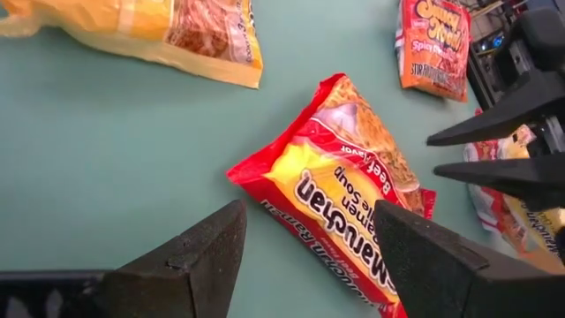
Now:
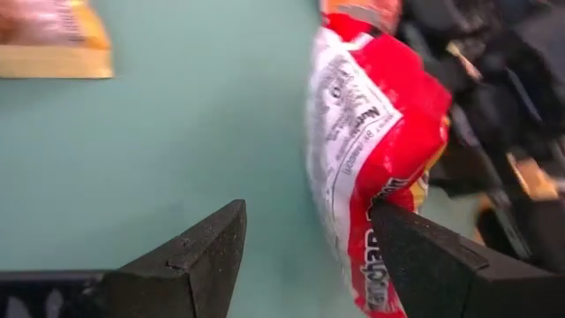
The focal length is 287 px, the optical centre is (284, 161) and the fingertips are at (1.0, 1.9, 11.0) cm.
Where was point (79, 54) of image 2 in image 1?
[246, 70]
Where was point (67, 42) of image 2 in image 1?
[244, 62]
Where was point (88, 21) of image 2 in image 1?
[255, 49]
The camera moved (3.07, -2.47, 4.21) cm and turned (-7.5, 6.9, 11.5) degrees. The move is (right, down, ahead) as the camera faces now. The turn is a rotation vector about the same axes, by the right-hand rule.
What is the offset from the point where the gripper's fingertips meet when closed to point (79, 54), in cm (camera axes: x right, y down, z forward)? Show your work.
Same point in image 1: (246, 70)
Lens distortion: small
Without the rotation = (246, 70) rotated by (7.5, -6.9, -11.5) degrees = (184, 38)
Disparity in x = 184 − 79 = 105 px
Pixels from centre = 184 − 284 = -100 px
Depth = (focal length × move right − pixels from centre × move ahead) ÷ disparity = (287 × 3.07 − (-100) × 4.21) ÷ 105 = (881.09 − (-421)) ÷ 105 = 1302.09 ÷ 105 = 12.4 cm
Right of the camera ≈ -9.0 cm
Down from the camera ≈ -4.7 cm
From the fingertips = (right, down, depth) − fingertips = (-9.0, -4.7, 12.4) − (1.0, 1.9, 11.0) = (-10.0, -6.6, 1.4) cm
Between the fingers? no
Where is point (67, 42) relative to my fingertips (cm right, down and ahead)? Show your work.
Same point in image 1: (244, 62)
Lens distortion: small
Without the rotation = (244, 62) rotated by (7.5, -6.9, -11.5) degrees = (180, 29)
Disparity in x = 180 − 67 = 113 px
Pixels from centre = 180 − 284 = -104 px
Depth = (focal length × move right − pixels from centre × move ahead) ÷ disparity = (287 × 3.07 − (-104) × 4.21) ÷ 113 = (881.09 − (-437.84)) ÷ 113 = 1318.93 ÷ 113 = 11.7 cm
Right of the camera ≈ -9.0 cm
Down from the camera ≈ -4.9 cm
From the fingertips = (right, down, depth) − fingertips = (-9.0, -4.9, 11.7) − (1.0, 1.9, 11.0) = (-10.0, -6.8, 0.7) cm
Between the fingers? no
